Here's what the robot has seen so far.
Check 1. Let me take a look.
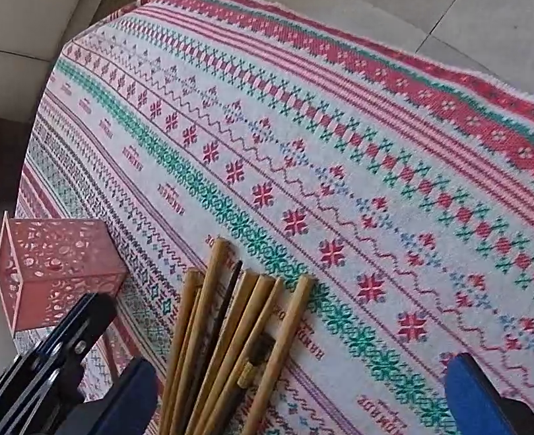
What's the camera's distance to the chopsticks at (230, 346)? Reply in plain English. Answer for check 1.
The picture puts the chopsticks at (230, 346) at a depth of 252 millimeters.
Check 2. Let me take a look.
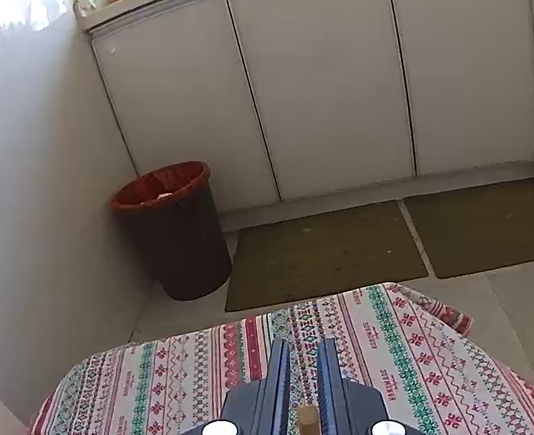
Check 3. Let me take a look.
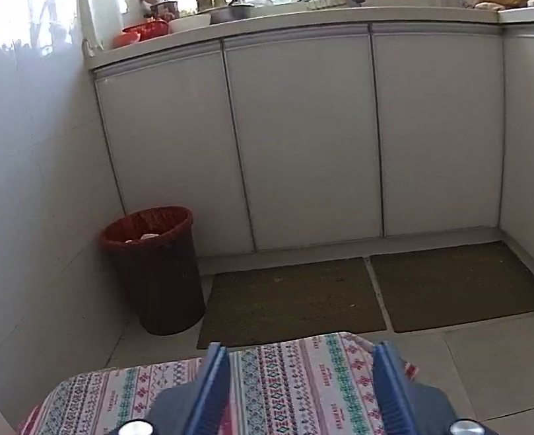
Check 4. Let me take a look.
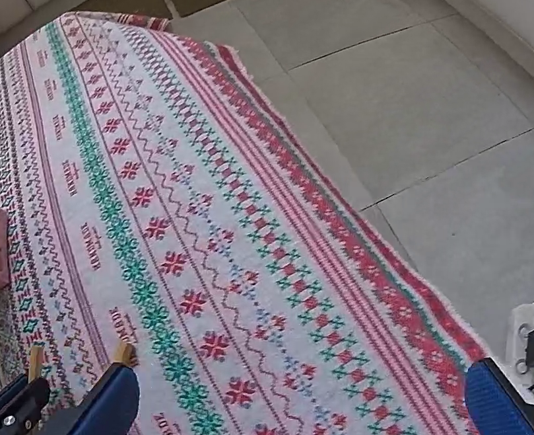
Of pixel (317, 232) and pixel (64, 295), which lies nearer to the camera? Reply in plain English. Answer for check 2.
Comparing pixel (317, 232) with pixel (64, 295), the nearer to the camera is pixel (64, 295).
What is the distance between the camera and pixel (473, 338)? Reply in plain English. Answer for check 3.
The camera depth at pixel (473, 338) is 887 millimeters.
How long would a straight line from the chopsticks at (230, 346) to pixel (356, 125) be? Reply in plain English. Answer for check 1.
The distance of the chopsticks at (230, 346) from pixel (356, 125) is about 155 millimeters.
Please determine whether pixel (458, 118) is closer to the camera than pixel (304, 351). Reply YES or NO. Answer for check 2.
NO
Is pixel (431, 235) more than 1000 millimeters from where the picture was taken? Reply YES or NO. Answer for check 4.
NO
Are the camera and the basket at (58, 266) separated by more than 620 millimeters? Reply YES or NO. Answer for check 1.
NO
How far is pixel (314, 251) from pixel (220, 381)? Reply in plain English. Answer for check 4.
Measured point to point, pixel (314, 251) and pixel (220, 381) are 89 millimeters apart.
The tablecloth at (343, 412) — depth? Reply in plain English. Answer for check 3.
From where the picture was taken, the tablecloth at (343, 412) is about 464 millimeters away.
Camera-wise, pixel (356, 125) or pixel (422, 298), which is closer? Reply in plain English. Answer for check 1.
Weighing pixel (356, 125) against pixel (422, 298) for camera distance, the nearer is pixel (422, 298).
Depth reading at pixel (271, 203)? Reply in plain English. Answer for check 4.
Pixel (271, 203) has a depth from the camera of 247 millimeters.
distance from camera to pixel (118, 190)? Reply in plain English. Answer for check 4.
In camera coordinates, pixel (118, 190) has a depth of 284 millimeters.
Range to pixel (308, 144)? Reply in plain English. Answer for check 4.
Pixel (308, 144) appears at a camera distance of 600 millimeters.
